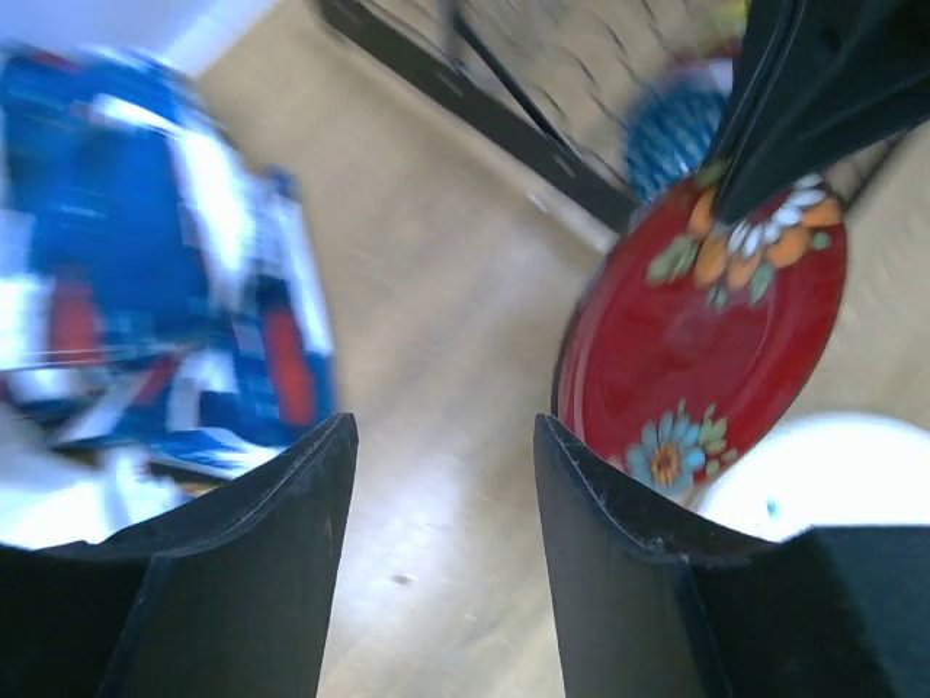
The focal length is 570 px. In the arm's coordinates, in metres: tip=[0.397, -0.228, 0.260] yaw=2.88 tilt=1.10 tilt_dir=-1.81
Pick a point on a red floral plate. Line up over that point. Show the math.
Red floral plate: pixel (702, 326)
Where the gripper would land: (477, 465)
Gap right in the picture: about 0.103 m
Gap up in the picture: about 0.052 m
Picture right, in the arm's axes = (cos(yaw), sin(yaw)) = (cos(2.88), sin(2.88)) = (-0.966, 0.259)
Picture up, in the arm's axes = (-sin(yaw), cos(yaw)) = (-0.259, -0.966)
Move = gap right * picture right + gap up * picture up = 0.103 * (-0.966, 0.259) + 0.052 * (-0.259, -0.966) = (-0.113, -0.024) m
Goal = tip + move = (0.397, -0.228) + (-0.113, -0.024) = (0.284, -0.252) m
Length of the move = sqrt((-0.113)^2 + (-0.024)^2) = 0.116 m
Lined up before moving (within 0.02 m)? 0.116 >= 0.02, so no
